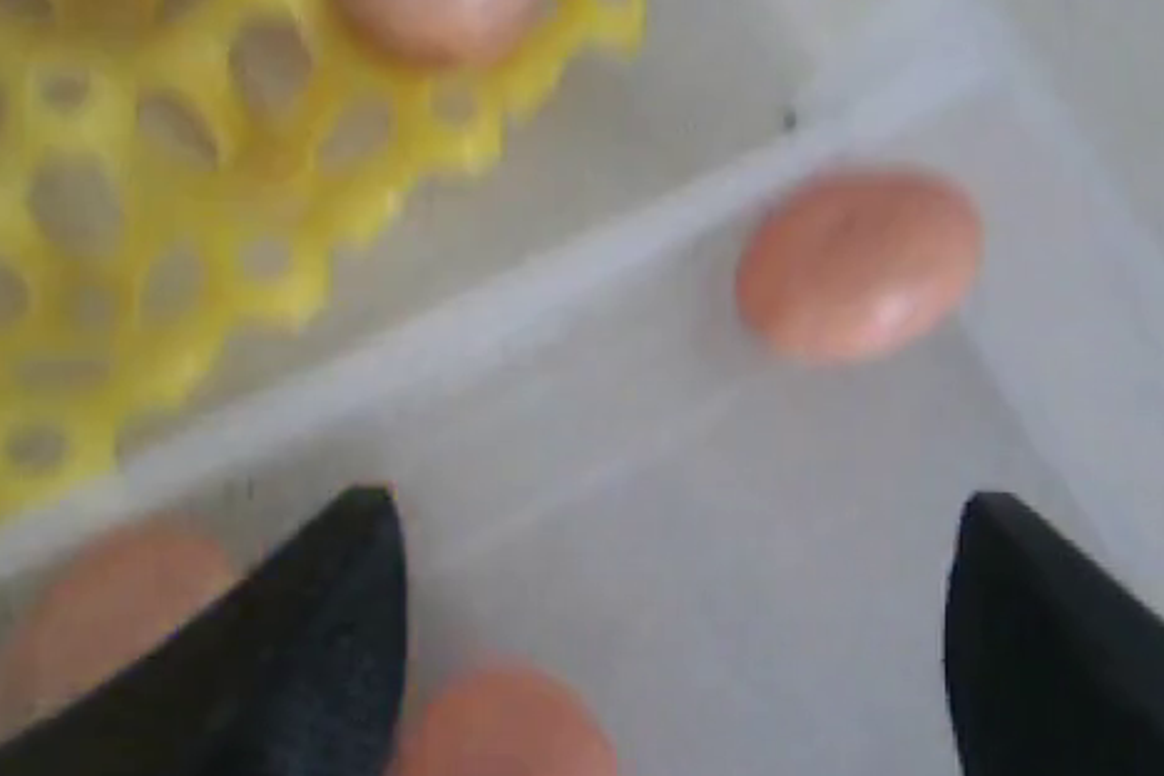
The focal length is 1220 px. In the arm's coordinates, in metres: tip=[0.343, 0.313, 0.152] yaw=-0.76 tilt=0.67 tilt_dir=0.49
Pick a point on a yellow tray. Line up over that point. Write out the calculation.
Yellow tray: at (152, 128)
Where the gripper would land: (499, 582)
Error right in the picture ≈ -0.076 m
Error up in the picture ≈ 0.085 m
Picture right, in the arm's axes = (cos(yaw), sin(yaw)) = (cos(-0.76), sin(-0.76)) = (0.725, -0.689)
Picture up, in the arm's axes = (-sin(yaw), cos(yaw)) = (0.689, 0.725)
Move = error right × picture right + error up × picture up = -0.076 × (0.725, -0.689) + 0.085 × (0.689, 0.725) = (0.003, 0.114) m
New position = tip + move = (0.343, 0.313) + (0.003, 0.114) = (0.346, 0.427) m
Distance to move = √(0.003² + 0.114²) = 0.114 m
Lined up already (within 0.02 m)? 0.114 ≥ 0.02, so no
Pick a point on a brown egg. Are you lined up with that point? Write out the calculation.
Brown egg: at (859, 264)
Where the gripper would land: (499, 582)
Error right in the picture ≈ 0.065 m
Error up in the picture ≈ 0.064 m
Picture right, in the arm's axes = (cos(yaw), sin(yaw)) = (cos(-0.76), sin(-0.76)) = (0.725, -0.689)
Picture up, in the arm's axes = (-sin(yaw), cos(yaw)) = (0.689, 0.725)
Move = error right × picture right + error up × picture up = 0.065 × (0.725, -0.689) + 0.064 × (0.689, 0.725) = (0.091, 0.002) m
New position = tip + move = (0.343, 0.313) + (0.091, 0.002) = (0.434, 0.315) m
Distance to move = √(0.091² + 0.002²) = 0.091 m
Lined up (within 0.02 m)? 0.091 ≥ 0.02, so no
